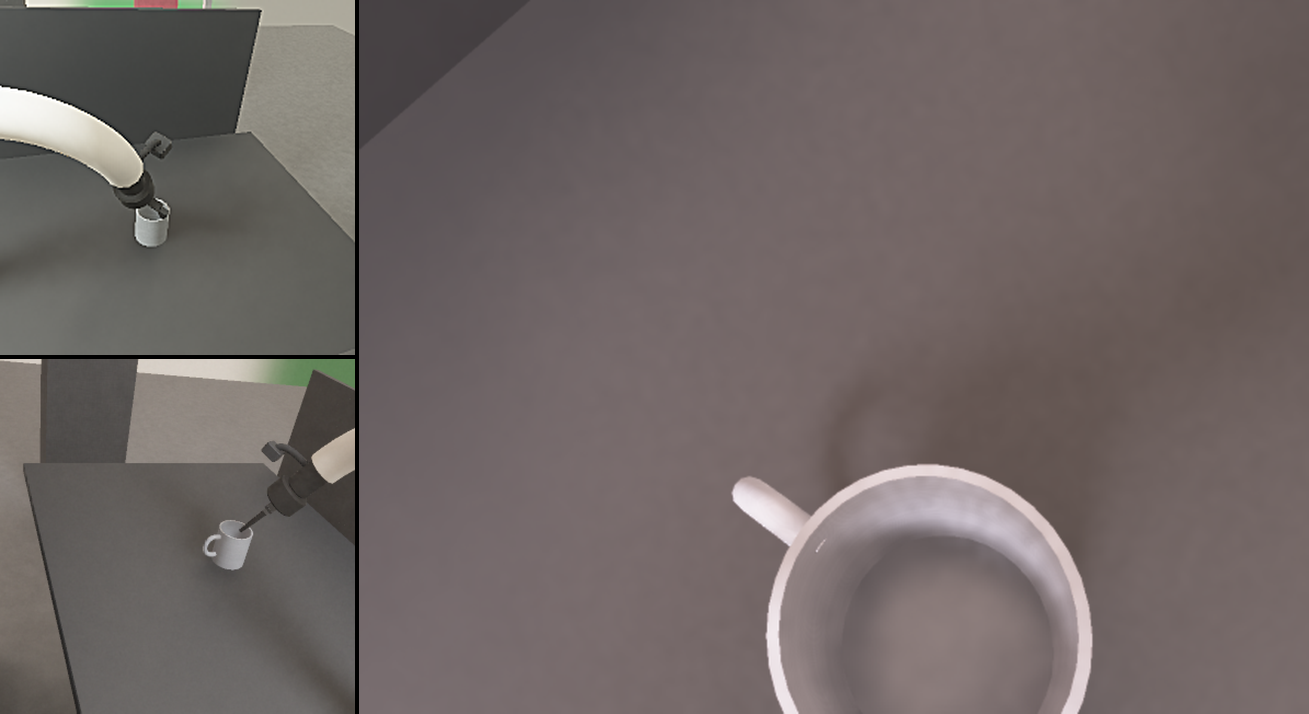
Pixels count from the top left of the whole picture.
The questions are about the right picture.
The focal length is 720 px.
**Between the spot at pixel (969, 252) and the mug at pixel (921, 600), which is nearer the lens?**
The mug at pixel (921, 600)

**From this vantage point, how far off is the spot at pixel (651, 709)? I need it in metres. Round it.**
0.26 m

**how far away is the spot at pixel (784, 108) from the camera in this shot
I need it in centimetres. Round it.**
37 cm

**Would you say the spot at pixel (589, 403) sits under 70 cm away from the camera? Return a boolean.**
True

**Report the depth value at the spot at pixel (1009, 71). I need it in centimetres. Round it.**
35 cm

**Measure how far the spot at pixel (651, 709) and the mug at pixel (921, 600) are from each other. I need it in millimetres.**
104 mm

